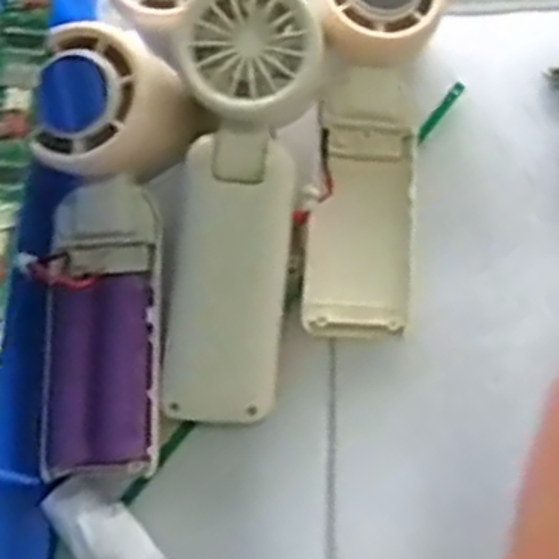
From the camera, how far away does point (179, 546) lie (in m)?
0.363

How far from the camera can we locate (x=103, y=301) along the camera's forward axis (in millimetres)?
359

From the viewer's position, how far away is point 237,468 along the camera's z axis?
1.196ft

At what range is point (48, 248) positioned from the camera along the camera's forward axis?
14.70 inches

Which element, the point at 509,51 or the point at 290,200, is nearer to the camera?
the point at 290,200

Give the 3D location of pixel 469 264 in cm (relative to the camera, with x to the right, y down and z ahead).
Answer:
(7.8, -0.6, 37.2)

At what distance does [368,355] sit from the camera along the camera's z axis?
1.205 ft

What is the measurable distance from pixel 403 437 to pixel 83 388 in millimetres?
118

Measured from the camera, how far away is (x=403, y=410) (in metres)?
0.357

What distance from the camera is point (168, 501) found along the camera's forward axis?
36.6 centimetres

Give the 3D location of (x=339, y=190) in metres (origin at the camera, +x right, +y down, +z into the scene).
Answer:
(0.025, -0.037, 0.374)

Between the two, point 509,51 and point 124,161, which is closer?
point 124,161

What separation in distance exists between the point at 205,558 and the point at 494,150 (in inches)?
7.76

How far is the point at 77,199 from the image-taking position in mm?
366

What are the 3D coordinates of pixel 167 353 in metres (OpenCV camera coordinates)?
(-0.040, 0.026, 0.362)

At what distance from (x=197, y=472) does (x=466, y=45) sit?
219mm

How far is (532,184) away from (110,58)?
0.588ft

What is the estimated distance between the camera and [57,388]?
1.182 ft

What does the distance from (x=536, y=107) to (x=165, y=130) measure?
0.538ft

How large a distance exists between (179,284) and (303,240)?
0.049 metres
